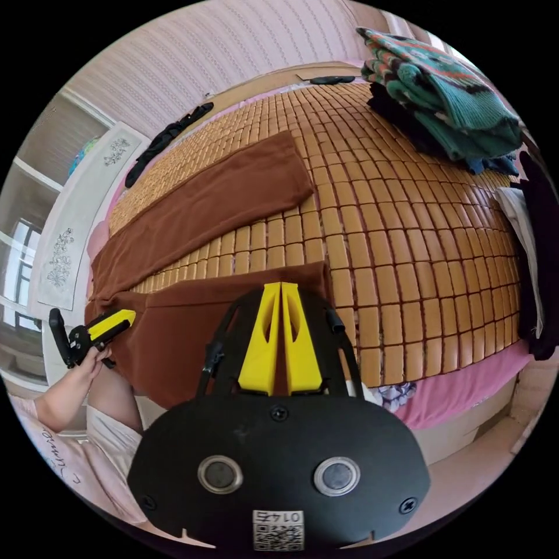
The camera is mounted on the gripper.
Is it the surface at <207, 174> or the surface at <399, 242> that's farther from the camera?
surface at <207, 174>
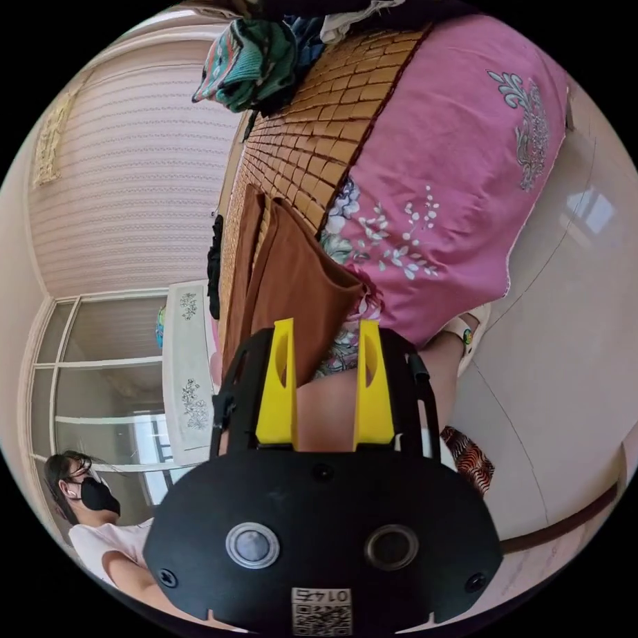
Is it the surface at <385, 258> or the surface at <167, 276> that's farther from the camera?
surface at <167, 276>
